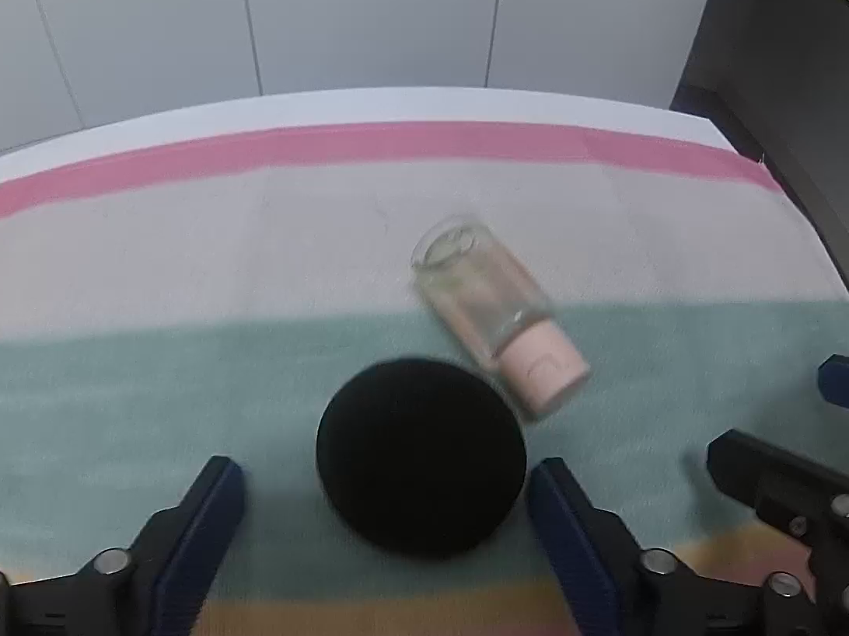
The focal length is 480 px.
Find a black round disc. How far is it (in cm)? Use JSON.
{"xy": [421, 453], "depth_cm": 11.3}
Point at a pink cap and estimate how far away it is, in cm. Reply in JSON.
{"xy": [542, 365], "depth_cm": 11.8}
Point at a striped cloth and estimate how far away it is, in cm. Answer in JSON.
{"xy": [79, 326], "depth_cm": 14.7}
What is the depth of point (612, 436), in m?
0.13
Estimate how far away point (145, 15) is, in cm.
69.7
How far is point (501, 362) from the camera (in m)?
0.12
